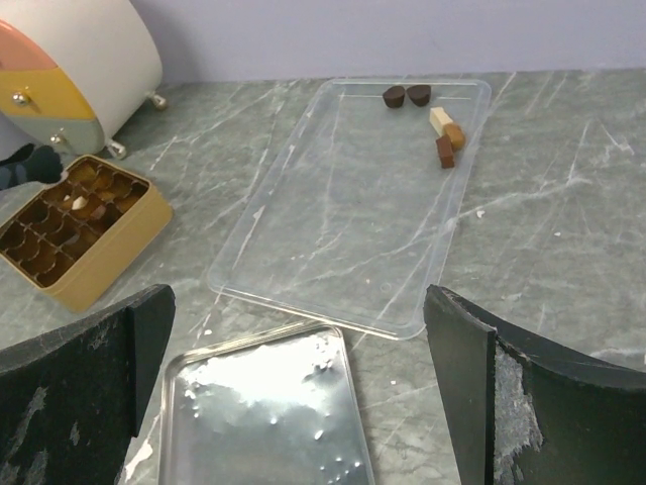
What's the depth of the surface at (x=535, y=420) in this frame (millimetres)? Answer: 75
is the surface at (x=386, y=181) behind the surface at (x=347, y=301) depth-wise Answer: Yes.
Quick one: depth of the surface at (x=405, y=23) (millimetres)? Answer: 596
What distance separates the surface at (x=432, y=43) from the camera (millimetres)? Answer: 607
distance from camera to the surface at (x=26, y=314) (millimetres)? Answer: 550
